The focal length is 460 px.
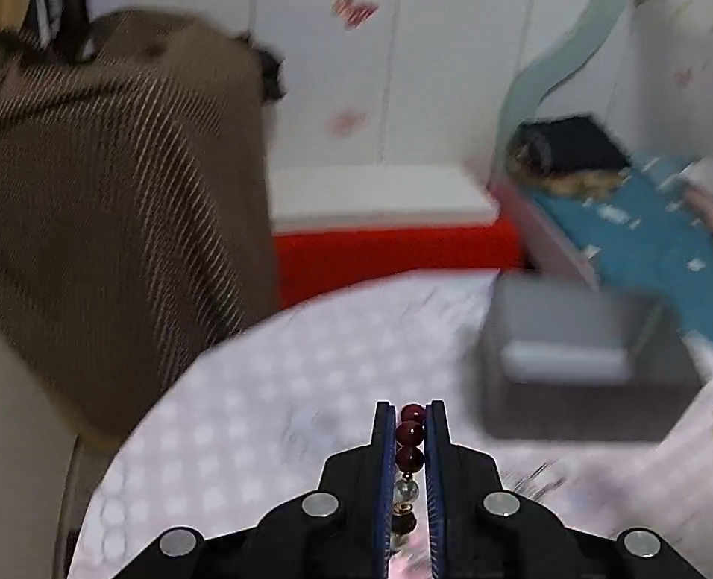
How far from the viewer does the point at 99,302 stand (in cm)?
64.4

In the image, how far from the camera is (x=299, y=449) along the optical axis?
0.900 ft

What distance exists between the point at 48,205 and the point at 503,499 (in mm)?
689

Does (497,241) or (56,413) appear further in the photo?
(497,241)

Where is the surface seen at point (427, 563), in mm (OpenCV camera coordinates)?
(35, 149, 214)

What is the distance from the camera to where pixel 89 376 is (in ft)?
2.465

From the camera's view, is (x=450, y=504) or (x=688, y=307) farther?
(x=688, y=307)

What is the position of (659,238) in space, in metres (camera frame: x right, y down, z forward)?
(0.819, -0.145, 1.046)

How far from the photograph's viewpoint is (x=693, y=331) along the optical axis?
0.762 meters

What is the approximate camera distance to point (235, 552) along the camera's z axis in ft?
0.242

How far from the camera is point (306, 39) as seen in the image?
1129 mm

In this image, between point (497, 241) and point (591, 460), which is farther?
point (497, 241)

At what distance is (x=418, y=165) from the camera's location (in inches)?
55.13

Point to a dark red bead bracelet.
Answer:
(409, 447)

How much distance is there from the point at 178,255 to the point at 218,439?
0.383m

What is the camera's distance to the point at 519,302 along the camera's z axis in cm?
31.6

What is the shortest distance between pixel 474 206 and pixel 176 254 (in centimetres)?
84.1

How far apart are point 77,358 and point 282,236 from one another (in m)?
0.575
